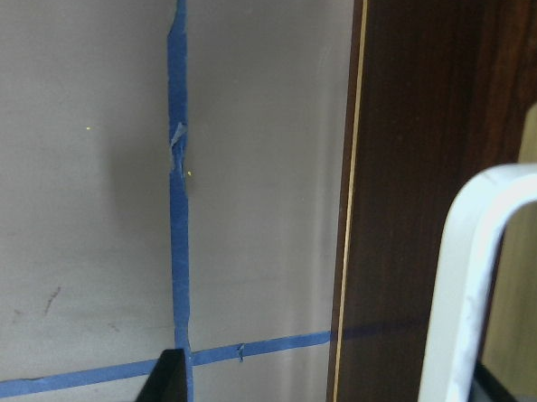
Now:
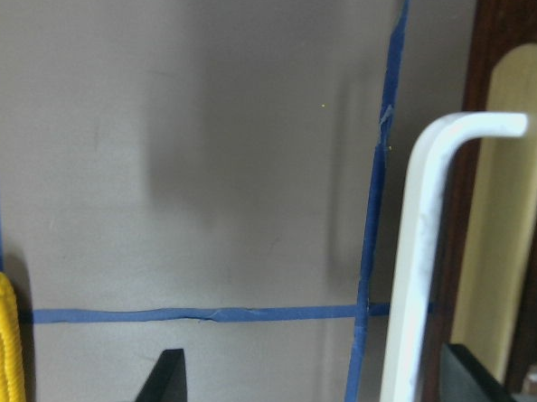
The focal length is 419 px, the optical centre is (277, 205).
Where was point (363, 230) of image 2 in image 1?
[169, 272]
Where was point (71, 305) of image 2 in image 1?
out of view
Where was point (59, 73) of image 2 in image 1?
out of view
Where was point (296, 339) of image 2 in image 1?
out of view
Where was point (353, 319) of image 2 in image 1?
hidden
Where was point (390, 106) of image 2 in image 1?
[181, 123]
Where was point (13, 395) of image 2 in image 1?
out of view
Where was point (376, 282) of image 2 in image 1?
[196, 328]
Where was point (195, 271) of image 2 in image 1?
out of view
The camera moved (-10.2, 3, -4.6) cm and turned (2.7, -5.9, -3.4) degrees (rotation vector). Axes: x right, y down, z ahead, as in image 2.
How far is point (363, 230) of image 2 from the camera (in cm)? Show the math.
Match in image 1: (169, 272)
Lens distortion: small
Corrected for the turn = (169, 272) rotated by (-2.7, 5.9, 3.4) degrees = (209, 286)
Parallax in x = 209 − 363 = -154 px
Pixels from centre = 209 − 277 = -68 px
Depth = (focal length × move right − pixels from centre × move ahead) ÷ parallax = (419 × (-10.2) − (-68) × (-4.6)) ÷ (-154) = (-4273.8 − 312.8) ÷ (-154) = -4586.6 ÷ (-154) = 29.8 cm
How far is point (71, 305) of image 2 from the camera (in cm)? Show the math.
Match in image 1: out of view, so can't triangulate
Depth ≈ 26.9 cm
